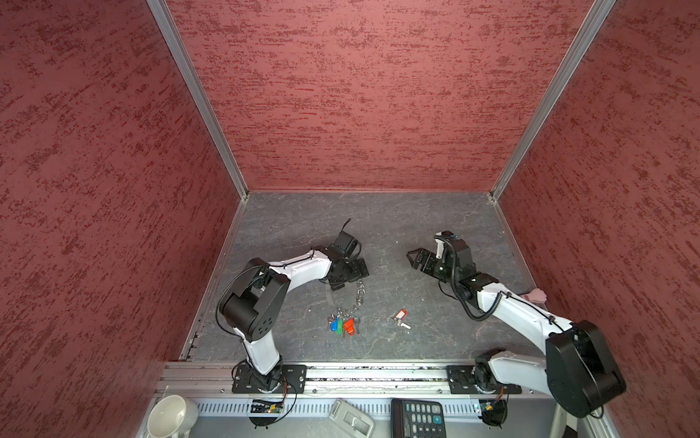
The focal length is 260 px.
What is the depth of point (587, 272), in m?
0.777
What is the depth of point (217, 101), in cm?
94.3
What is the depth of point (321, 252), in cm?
68.6
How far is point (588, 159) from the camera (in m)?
0.783
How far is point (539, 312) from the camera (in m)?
0.497
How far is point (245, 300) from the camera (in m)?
0.490
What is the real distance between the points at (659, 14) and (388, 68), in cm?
63.7
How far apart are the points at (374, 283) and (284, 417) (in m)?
0.456
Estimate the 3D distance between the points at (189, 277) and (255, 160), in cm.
53.6
